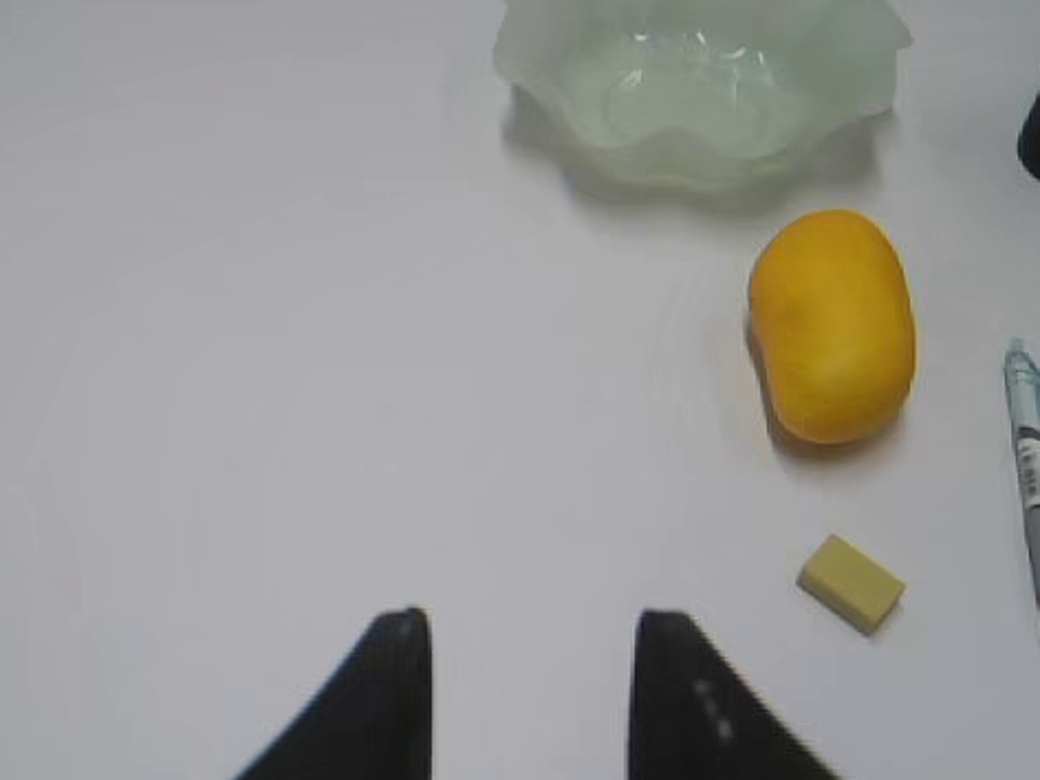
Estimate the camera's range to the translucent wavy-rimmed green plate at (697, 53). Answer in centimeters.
approximately 63.3 cm
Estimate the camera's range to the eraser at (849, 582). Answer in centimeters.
approximately 39.2 cm
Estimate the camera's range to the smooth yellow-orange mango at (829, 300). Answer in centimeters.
approximately 43.0 cm
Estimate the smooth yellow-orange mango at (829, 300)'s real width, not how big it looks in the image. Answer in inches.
approximately 2.4 in
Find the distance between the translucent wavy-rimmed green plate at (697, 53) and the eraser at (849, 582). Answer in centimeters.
approximately 36.0 cm
